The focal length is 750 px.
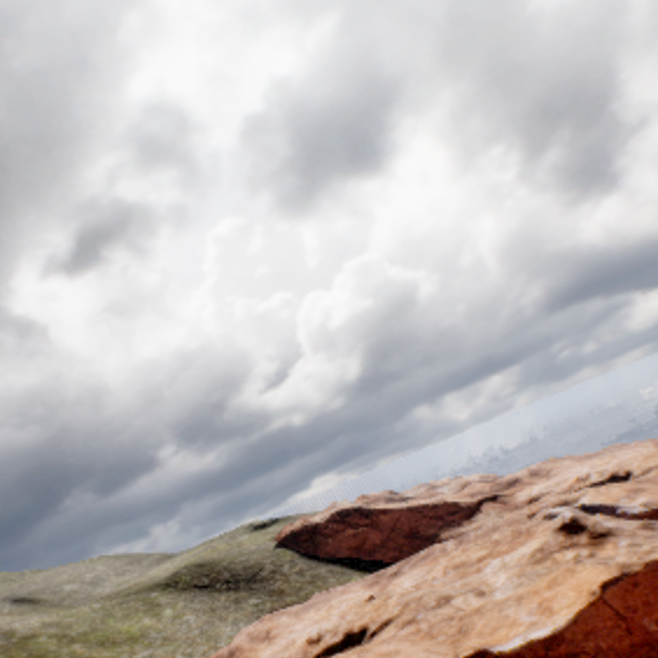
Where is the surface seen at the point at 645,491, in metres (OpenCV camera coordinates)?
(29.94, 16.68, 74.35)

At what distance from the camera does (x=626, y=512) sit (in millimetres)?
70464

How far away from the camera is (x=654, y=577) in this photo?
155 feet

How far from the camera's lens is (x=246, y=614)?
74409mm

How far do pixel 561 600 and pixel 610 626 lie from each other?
3.41 m

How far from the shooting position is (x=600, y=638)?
44.4 metres

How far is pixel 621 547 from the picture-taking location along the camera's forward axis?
60.0m

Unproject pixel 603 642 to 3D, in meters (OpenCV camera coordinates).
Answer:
(16.45, 19.39, 44.42)

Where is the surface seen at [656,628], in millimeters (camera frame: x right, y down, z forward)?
(20112, 19053, 46091)

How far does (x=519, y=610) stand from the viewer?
162ft

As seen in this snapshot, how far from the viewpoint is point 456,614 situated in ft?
175

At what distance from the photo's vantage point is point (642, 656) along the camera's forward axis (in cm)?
4578

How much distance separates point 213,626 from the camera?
72414 millimetres
